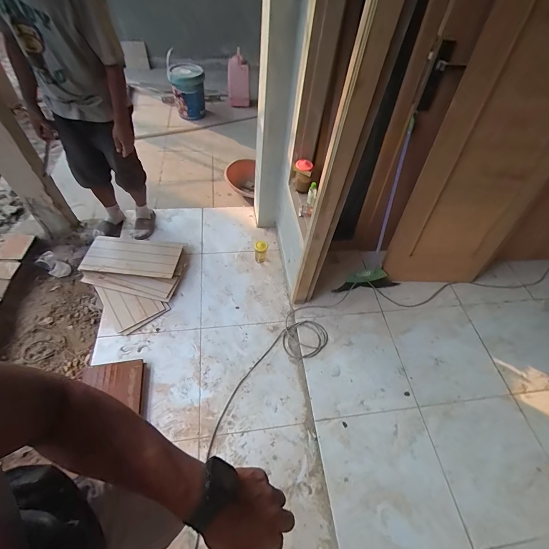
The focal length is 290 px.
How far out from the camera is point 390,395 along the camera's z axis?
136.0cm

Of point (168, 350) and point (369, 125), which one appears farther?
point (168, 350)

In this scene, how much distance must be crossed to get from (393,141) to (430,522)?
1.59m

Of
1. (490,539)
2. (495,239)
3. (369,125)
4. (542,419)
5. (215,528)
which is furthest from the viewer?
(495,239)

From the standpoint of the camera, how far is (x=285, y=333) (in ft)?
4.94

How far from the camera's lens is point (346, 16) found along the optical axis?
0.95m

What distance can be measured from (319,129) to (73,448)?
1.32 metres

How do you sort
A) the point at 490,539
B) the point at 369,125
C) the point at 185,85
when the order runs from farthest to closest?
the point at 185,85, the point at 490,539, the point at 369,125

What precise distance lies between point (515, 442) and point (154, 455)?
1.62m

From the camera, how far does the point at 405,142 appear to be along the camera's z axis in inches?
52.56

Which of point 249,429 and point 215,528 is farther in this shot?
point 249,429

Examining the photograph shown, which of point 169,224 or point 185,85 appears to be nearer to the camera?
point 169,224

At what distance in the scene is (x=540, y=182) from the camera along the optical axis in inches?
52.75

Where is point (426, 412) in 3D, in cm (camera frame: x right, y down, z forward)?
(68.6, 62.4, 132.5)

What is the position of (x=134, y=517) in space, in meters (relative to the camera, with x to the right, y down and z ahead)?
(-0.265, 0.462, 0.555)

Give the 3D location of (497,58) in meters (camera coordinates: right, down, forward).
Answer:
(0.783, -0.759, 1.027)

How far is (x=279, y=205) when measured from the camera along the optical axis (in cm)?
182.4

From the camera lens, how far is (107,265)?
1544 millimetres

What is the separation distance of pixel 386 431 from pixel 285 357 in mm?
535

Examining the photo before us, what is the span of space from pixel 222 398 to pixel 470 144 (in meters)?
1.53

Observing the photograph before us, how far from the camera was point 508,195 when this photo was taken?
138.8 centimetres

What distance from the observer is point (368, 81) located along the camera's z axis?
72.2 cm

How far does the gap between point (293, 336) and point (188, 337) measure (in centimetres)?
52.1
